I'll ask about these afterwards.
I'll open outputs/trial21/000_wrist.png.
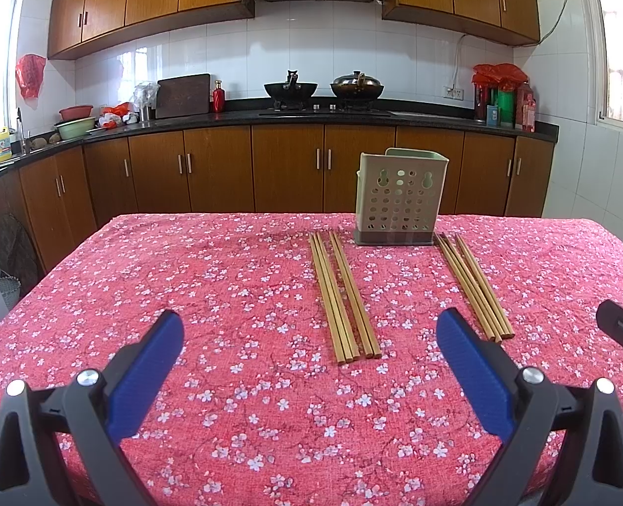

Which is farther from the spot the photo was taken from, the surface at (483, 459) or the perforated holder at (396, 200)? The perforated holder at (396, 200)
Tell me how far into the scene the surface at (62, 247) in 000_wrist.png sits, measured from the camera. About 52.3 inches
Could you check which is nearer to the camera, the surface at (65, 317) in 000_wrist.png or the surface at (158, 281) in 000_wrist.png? The surface at (65, 317) in 000_wrist.png
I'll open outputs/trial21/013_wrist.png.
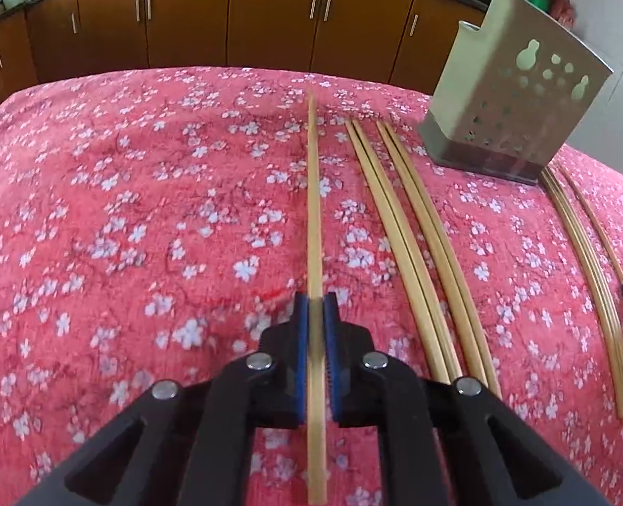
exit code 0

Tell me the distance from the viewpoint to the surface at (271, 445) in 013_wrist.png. About 3.8 inches
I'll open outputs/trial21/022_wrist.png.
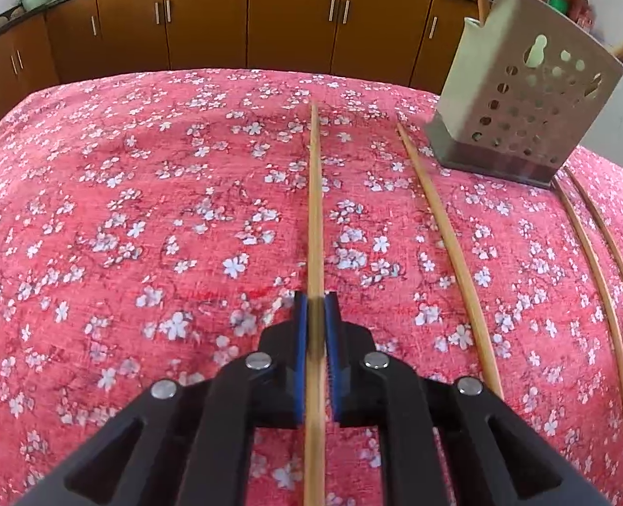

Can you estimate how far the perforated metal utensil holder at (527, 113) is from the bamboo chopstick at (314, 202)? About 6.5 inches
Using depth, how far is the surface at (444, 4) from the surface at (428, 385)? About 55.6 inches
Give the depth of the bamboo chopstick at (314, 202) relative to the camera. About 6.4 inches
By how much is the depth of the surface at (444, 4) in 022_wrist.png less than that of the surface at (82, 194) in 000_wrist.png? 25.8 inches
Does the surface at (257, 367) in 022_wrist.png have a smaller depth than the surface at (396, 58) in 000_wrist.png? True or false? True
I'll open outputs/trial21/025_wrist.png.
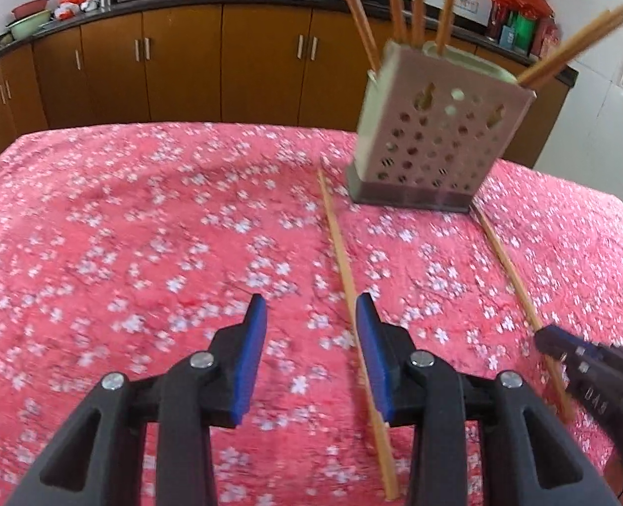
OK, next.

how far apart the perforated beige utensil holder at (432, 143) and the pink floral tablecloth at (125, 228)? About 10.0 inches
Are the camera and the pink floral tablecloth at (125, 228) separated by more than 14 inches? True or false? False
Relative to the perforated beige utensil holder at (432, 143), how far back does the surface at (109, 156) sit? About 1.8 inches
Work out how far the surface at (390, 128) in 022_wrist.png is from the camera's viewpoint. About 8.7 inches
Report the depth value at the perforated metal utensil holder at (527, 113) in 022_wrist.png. About 6.2 inches
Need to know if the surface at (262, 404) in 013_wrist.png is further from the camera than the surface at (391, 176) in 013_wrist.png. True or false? False
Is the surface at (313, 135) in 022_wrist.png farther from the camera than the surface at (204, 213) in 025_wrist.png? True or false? False
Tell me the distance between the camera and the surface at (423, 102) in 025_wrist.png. About 7.5 inches
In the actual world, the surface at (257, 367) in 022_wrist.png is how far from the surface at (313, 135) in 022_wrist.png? About 6.6 inches
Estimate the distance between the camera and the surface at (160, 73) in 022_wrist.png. About 9.8 inches
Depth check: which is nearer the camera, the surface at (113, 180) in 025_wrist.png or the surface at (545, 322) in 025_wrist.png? The surface at (545, 322) in 025_wrist.png
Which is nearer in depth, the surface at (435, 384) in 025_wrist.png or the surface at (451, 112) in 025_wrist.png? The surface at (435, 384) in 025_wrist.png
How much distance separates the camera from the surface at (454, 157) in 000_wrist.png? About 59.6 inches
